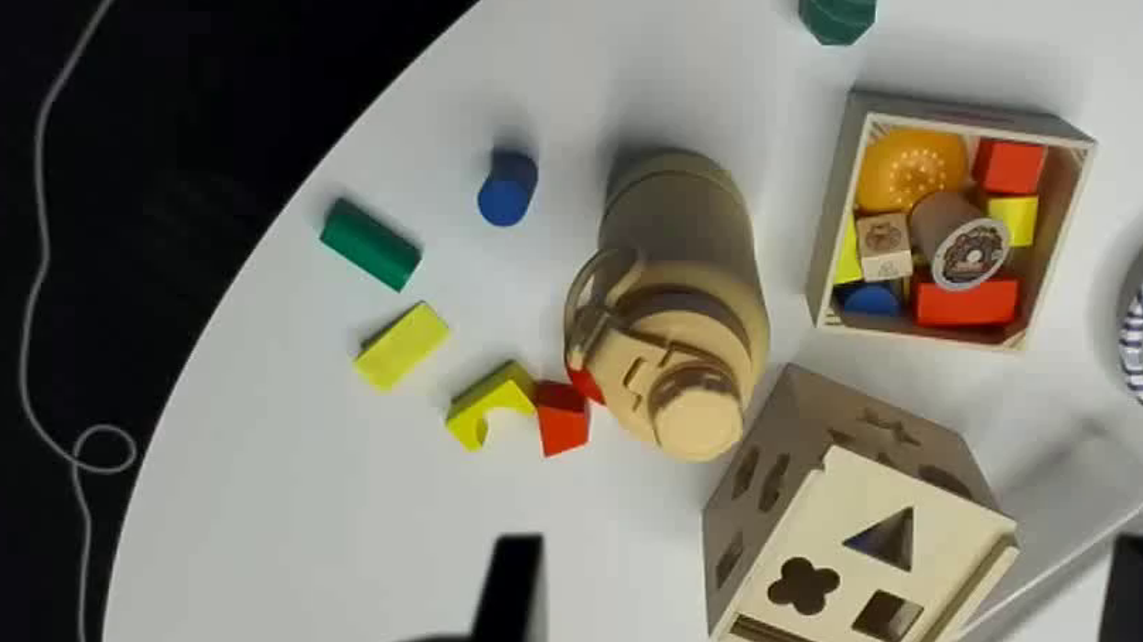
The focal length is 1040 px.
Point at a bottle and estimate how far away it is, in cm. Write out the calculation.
Location: (665, 316)
Edge pixels: (581, 269), (768, 335)
Size in the image = √((768 - 581)² + (335 - 269)²) = 198 px
True size ≈ 9.4 cm
Depth = focal length × true size / size in the image = 1040 × 9.4 / 198 = 49.4 cm
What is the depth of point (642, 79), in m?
0.623
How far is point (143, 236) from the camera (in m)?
1.494
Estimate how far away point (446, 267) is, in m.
0.688
